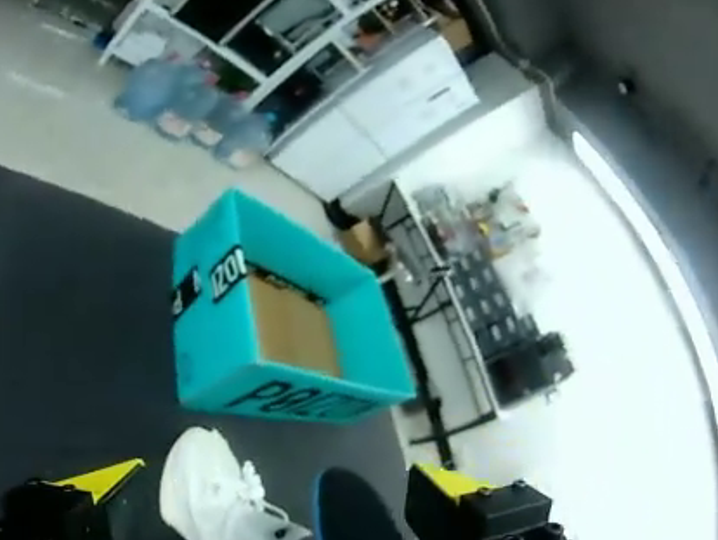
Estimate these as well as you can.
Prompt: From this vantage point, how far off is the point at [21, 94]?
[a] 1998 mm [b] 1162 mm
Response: [b] 1162 mm

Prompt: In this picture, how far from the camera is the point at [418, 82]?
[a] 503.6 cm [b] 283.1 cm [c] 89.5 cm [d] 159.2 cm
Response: [b] 283.1 cm

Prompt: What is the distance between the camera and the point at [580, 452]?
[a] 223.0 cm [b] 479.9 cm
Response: [a] 223.0 cm

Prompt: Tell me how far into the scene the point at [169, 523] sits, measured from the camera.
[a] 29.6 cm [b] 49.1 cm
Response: [a] 29.6 cm

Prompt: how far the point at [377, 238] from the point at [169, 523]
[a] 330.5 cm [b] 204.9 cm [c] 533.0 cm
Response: [a] 330.5 cm

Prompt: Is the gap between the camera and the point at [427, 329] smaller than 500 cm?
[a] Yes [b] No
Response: [a] Yes

